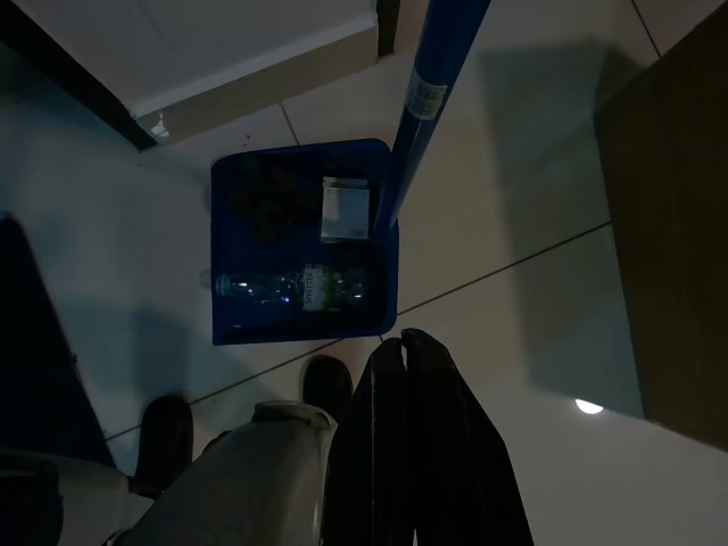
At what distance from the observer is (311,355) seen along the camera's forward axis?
663mm

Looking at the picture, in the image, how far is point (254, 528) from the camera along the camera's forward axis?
18.5 centimetres

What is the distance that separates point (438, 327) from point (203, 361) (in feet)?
1.131

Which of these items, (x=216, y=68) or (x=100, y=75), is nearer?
(x=100, y=75)

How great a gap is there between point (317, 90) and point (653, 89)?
1.466 ft

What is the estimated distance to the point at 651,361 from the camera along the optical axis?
2.106 feet

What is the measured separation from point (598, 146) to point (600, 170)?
3.7 cm

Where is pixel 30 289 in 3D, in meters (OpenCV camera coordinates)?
(-0.487, 0.036, 0.656)

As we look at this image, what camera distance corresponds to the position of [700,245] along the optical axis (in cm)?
52.2

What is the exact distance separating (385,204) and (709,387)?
0.455 meters

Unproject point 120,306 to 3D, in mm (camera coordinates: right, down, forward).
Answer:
(-356, 61, 657)

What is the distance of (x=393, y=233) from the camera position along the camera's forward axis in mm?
546

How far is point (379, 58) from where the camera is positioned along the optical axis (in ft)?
2.267

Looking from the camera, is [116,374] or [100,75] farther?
[116,374]

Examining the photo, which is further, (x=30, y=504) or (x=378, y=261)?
(x=378, y=261)

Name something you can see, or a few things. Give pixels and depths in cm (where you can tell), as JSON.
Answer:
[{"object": "clear bottle", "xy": [290, 286]}, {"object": "small white packet", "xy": [344, 207], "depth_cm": 64.9}]

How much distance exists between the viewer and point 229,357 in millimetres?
656

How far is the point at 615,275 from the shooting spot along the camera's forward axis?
0.686 meters
